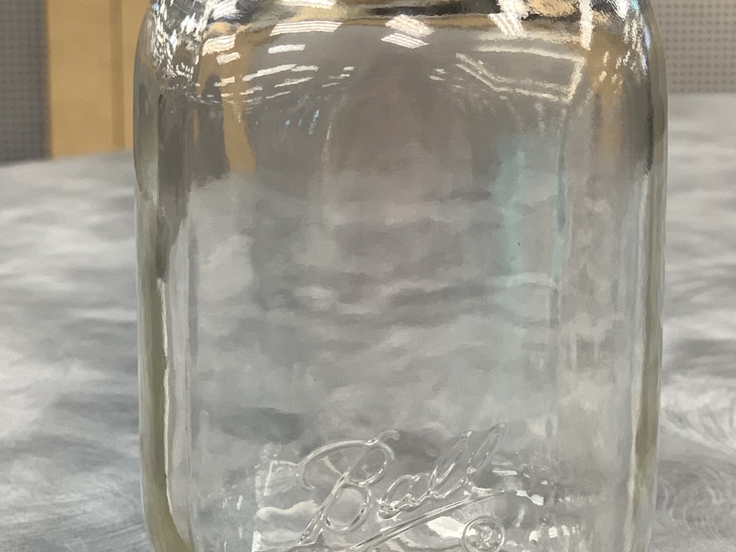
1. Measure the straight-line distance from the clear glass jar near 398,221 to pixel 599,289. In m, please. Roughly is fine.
0.03 meters
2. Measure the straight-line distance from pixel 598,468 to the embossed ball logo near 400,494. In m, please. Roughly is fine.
0.04 meters
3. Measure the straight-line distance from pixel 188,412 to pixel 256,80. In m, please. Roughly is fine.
0.05 meters
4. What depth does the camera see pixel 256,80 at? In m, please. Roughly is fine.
0.34 meters
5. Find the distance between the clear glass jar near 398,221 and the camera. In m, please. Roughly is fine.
0.35 meters
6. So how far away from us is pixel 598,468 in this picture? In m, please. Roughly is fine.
0.34 meters
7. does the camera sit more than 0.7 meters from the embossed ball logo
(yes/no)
no
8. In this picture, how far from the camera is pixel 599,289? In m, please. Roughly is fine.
0.34 meters
